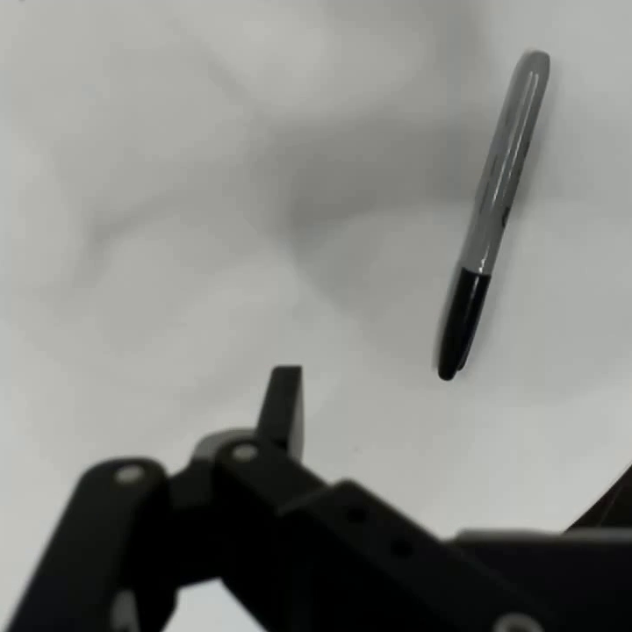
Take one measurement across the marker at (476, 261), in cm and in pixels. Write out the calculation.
Actual span ≈ 13.8 cm
Edges: (443, 378), (536, 51)
Span in the image = sqrt((536 - 443)^2 + (378 - 51)^2) = 340 px
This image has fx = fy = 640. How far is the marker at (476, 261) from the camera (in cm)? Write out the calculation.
Distance from the camera = focal length * actual span / span in the image = 640 * 13.8 / 340 = 26.0 cm
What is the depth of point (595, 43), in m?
0.245
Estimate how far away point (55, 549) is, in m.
0.090
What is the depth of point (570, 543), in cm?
9.5
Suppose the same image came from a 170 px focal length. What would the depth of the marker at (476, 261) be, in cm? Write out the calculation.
Distance from the camera = focal length * actual span / span in the image = 170 * 13.8 / 340 = 6.9 cm
